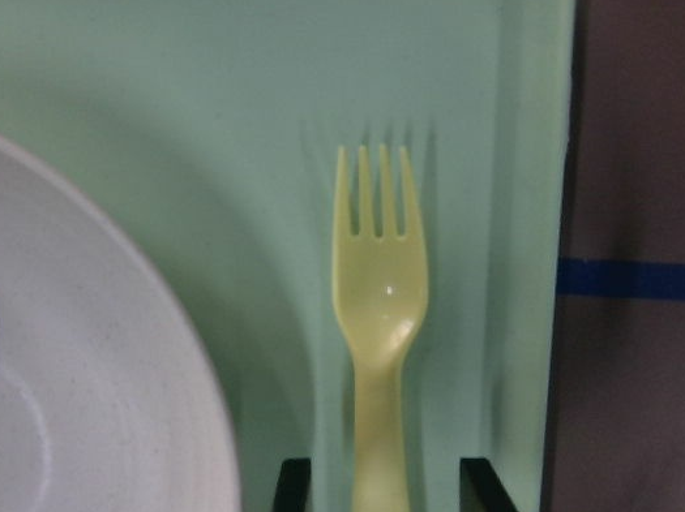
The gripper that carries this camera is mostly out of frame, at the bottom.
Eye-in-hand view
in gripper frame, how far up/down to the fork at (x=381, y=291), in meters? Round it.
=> up 0.05 meters
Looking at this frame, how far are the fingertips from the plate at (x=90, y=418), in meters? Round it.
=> 0.09 meters
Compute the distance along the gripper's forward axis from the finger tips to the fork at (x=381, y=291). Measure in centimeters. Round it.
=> 1 centimeter
